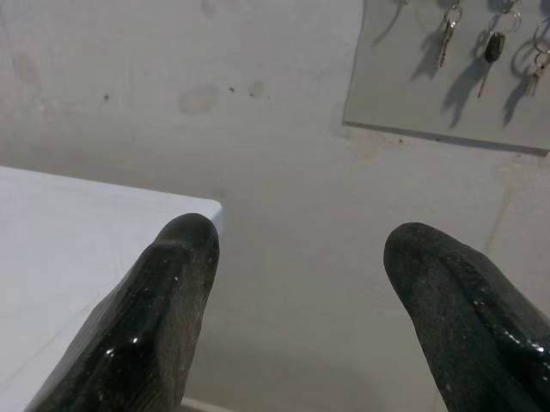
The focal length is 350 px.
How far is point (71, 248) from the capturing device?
394mm

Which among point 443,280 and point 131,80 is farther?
point 131,80

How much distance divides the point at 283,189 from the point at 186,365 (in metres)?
0.55

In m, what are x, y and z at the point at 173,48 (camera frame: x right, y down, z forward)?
(-0.174, -0.258, 0.574)

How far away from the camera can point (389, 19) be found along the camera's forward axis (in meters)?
0.48

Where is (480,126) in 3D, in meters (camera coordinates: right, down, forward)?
(0.299, -0.113, 0.507)

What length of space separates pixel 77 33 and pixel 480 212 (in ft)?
2.46

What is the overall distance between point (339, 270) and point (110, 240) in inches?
16.02

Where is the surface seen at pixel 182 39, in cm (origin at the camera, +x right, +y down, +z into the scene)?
(-15.5, -26.8, 56.5)

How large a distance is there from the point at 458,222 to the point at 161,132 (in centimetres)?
54.2

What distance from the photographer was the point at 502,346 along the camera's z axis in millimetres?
57

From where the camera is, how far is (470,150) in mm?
525

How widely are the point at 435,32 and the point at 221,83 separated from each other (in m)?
0.33

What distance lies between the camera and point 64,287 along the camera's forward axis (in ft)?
1.10

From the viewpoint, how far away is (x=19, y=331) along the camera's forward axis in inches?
11.08

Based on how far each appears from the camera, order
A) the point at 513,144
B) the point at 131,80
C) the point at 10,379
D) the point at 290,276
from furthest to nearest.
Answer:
the point at 290,276, the point at 131,80, the point at 513,144, the point at 10,379

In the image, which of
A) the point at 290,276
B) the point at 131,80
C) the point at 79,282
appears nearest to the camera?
the point at 79,282

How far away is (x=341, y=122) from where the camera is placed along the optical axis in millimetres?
555

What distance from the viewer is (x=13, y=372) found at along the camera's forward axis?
249mm

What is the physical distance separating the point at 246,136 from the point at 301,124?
0.10 meters

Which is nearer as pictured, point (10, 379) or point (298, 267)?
point (10, 379)

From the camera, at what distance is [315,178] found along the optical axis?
59.9 centimetres

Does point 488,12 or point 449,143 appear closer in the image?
point 488,12
